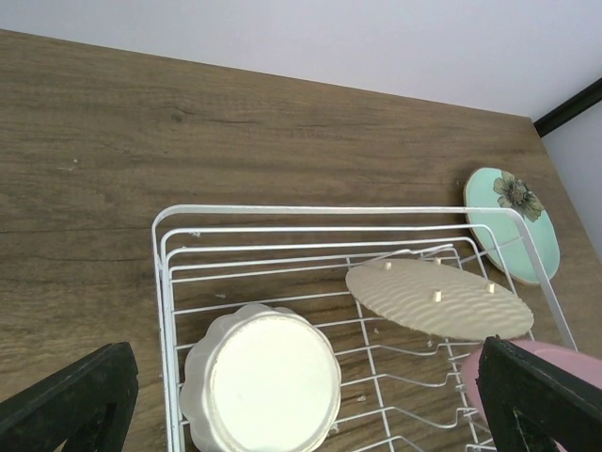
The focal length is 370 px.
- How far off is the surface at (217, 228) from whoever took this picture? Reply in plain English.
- The distance between the lens and the surface at (217, 228) is 39 centimeters.
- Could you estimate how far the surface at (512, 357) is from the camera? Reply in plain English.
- The distance between the lens and the surface at (512, 357) is 8 centimeters.
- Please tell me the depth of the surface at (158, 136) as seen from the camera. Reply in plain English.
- The scene depth at the surface at (158, 136) is 41 centimeters.
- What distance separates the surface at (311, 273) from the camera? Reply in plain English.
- In this image, the depth of the surface at (311, 273) is roughly 42 centimeters.
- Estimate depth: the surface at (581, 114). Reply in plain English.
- The z-distance from the camera to the surface at (581, 114) is 75 centimeters.
